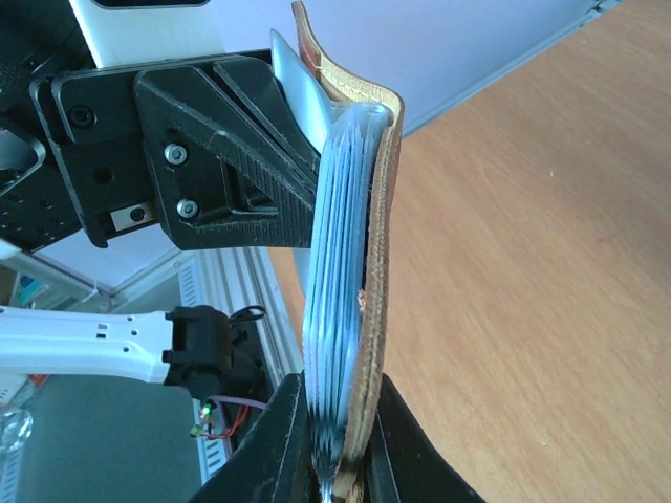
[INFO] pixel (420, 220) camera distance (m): 0.562
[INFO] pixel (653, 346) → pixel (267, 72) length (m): 0.425
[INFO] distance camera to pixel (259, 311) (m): 0.596
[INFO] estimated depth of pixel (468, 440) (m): 0.405
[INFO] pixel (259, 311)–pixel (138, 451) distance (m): 0.251
